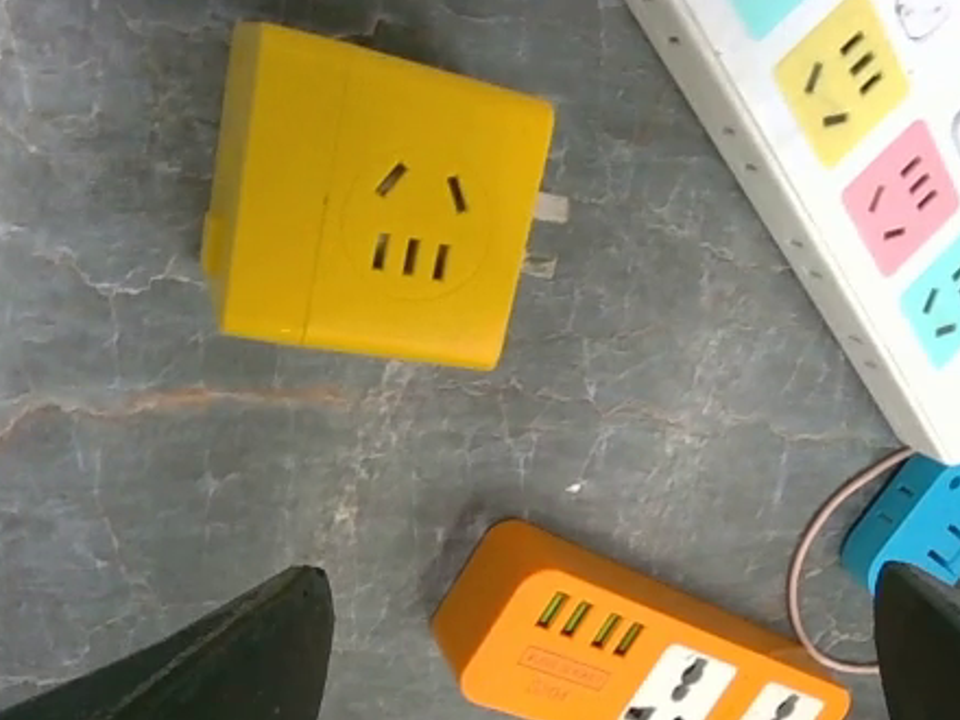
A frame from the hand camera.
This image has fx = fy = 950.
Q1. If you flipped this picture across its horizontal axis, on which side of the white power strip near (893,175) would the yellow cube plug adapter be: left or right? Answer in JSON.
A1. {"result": "left"}

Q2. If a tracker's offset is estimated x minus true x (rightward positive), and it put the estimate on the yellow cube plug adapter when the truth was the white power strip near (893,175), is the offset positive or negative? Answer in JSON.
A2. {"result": "negative"}

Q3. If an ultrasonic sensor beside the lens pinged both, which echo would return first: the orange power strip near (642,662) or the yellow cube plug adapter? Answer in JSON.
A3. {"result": "the yellow cube plug adapter"}

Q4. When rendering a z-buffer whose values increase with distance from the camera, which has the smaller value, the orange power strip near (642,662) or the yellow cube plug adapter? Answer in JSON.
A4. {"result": "the yellow cube plug adapter"}

